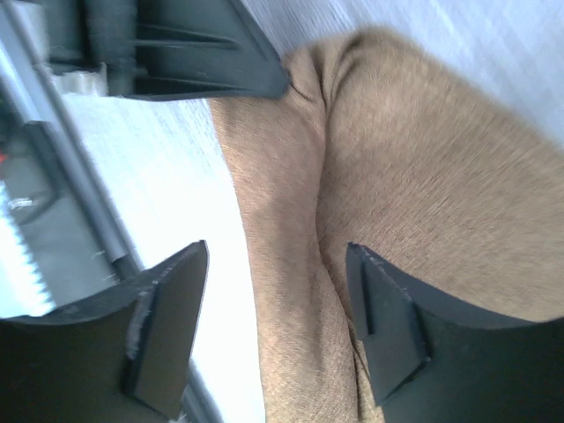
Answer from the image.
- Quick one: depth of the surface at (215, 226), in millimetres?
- Around 242 millimetres.
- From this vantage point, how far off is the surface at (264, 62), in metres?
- Around 0.163 metres.
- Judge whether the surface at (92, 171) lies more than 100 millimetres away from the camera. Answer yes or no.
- Yes.
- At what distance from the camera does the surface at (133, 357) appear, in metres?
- Around 0.078 metres.
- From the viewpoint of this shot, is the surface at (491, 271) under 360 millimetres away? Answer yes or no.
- Yes.
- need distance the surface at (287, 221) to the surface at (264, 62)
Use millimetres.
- Around 80 millimetres.
